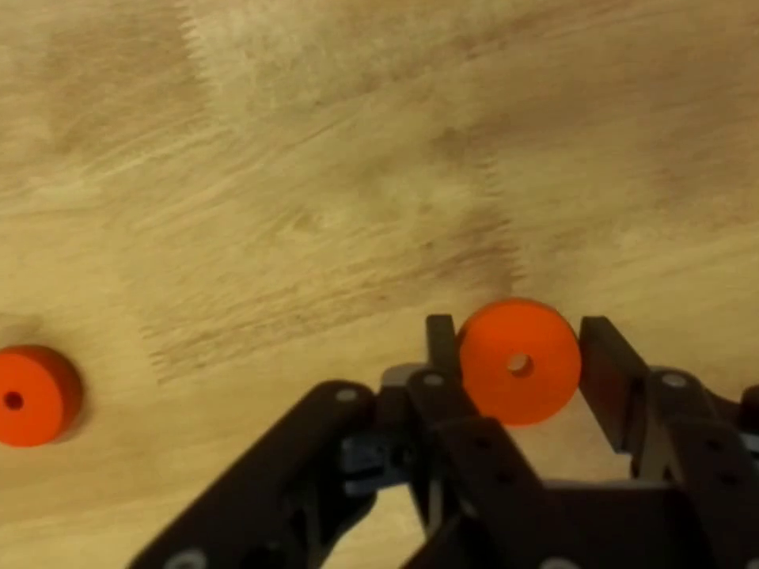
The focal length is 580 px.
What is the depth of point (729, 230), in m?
0.185
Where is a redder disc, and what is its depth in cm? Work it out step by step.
Position in the image: (33, 395)
Edge pixels: (25, 345), (25, 447)
Apparent size = 447 - 345 = 102 px
Real size ≈ 3.7 cm
Distance = focal length * real size / apparent size = 580 * 3.7 / 102 = 21.0 cm
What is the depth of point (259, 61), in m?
0.187
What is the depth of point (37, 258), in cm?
20.4
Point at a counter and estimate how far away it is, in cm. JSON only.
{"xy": [298, 198], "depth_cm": 19.4}
